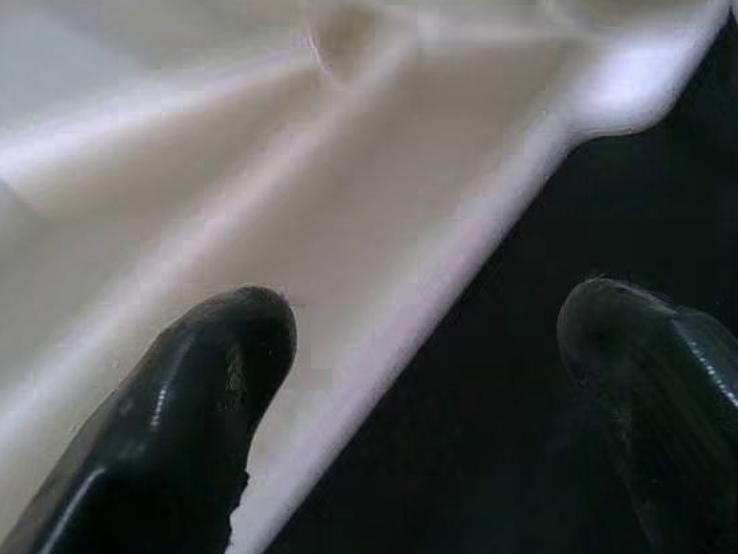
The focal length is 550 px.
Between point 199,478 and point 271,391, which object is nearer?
point 199,478

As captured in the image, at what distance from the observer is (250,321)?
0.082 meters

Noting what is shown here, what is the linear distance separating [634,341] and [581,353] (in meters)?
0.018

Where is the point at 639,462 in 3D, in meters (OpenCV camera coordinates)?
(0.038, 0.026, 0.074)

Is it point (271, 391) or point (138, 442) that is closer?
point (138, 442)

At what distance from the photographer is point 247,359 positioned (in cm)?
7.9

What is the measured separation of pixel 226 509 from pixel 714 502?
60 millimetres

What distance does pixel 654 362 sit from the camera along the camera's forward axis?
71 mm

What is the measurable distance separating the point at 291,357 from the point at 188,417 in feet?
0.127

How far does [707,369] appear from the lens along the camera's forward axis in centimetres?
6.4

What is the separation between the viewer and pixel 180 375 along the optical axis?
0.216 feet

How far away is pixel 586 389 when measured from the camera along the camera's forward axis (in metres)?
0.092

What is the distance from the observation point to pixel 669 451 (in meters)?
0.067

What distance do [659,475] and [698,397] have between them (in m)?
0.014

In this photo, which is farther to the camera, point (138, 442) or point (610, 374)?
point (610, 374)

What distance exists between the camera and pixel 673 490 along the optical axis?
0.220 ft

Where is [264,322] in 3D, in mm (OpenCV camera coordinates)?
(-17, 7, 87)

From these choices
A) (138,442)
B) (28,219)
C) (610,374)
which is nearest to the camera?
(138,442)

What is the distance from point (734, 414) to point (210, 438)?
0.061 m

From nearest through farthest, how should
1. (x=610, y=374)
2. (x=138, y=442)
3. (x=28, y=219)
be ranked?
1. (x=138, y=442)
2. (x=610, y=374)
3. (x=28, y=219)

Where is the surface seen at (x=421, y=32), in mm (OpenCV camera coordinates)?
(22, -104, 229)

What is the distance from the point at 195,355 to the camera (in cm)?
6.9

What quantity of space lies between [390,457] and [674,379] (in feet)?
0.378
